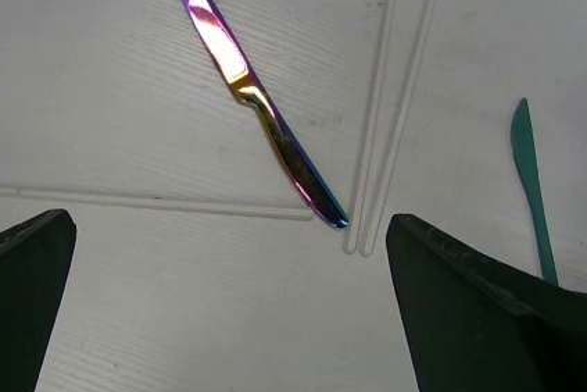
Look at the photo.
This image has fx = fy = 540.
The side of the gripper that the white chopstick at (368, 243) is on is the right.
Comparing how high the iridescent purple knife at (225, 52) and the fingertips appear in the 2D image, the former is higher.
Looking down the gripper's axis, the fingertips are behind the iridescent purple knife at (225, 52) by 7.5 in.
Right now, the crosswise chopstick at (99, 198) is 8.0 in from the gripper tips.
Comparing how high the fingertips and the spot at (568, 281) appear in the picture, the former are higher.
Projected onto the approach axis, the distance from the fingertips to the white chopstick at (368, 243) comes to 3.7 in.
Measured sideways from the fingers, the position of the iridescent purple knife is 0.4 in to the left.
